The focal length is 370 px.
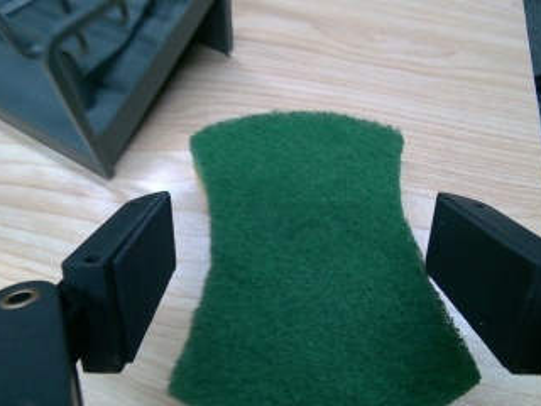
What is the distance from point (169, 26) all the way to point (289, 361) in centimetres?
13.3

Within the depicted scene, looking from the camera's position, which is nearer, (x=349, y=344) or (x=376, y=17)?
(x=349, y=344)

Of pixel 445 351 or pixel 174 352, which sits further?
pixel 174 352

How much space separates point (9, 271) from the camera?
13.1 centimetres

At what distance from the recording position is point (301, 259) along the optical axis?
0.339ft

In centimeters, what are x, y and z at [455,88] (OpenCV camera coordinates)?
(9.3, -5.7, 18.3)

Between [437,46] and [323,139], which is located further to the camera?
[437,46]

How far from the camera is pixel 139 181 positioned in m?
0.151

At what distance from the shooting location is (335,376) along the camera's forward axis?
8.9 cm

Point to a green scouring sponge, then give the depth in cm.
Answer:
[311,254], 10.4 cm

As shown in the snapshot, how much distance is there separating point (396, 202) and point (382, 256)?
2.0cm

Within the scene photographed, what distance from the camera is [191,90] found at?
0.588 feet

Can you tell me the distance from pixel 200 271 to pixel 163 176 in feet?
0.149

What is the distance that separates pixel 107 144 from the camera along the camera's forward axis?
0.142 meters

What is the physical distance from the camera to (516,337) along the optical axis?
0.067 metres

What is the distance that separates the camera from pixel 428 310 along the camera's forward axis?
0.091m

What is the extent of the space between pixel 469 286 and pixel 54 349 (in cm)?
8.0

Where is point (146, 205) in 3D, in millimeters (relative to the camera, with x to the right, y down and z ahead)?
(-30, 1, 88)
